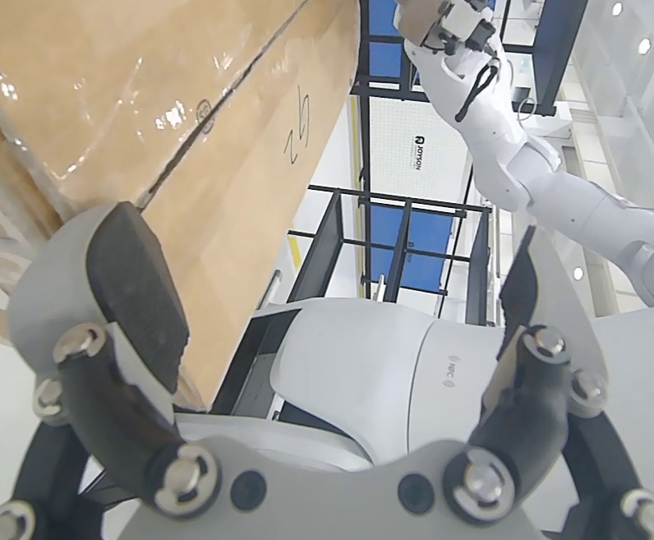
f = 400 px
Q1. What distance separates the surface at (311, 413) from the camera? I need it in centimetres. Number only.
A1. 50.9

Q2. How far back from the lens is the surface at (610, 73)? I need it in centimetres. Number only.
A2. 485.3

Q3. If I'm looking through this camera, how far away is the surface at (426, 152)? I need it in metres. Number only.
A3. 3.472

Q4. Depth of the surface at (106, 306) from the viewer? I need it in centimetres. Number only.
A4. 8.2

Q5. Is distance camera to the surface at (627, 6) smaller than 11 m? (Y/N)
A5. Y

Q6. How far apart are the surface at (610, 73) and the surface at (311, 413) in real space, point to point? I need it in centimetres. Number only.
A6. 647.5

